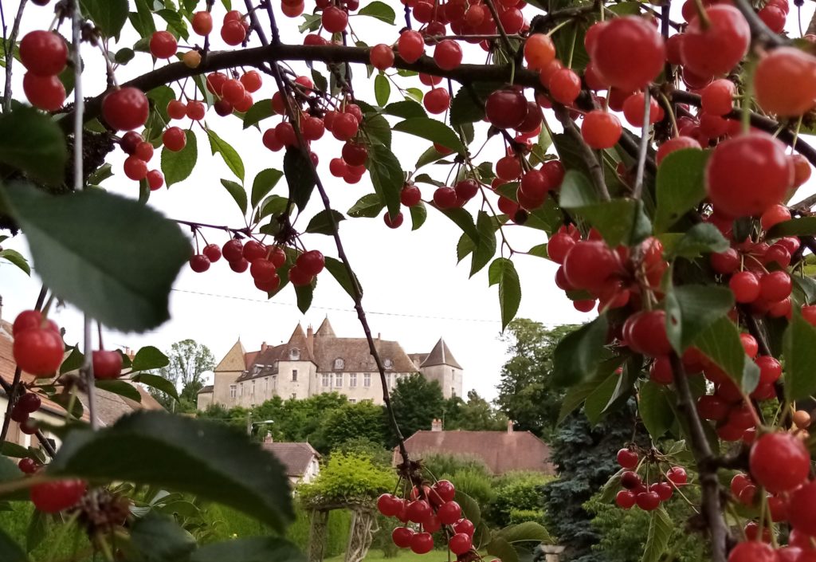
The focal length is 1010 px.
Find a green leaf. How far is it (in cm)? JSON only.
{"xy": [179, 461], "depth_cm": 34.1}
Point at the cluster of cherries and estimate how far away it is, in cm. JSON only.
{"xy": [260, 262], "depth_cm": 73.7}
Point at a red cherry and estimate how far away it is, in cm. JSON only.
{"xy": [57, 495], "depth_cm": 37.7}
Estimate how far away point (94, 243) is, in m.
0.36
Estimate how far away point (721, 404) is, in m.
0.49
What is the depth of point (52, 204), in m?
0.36
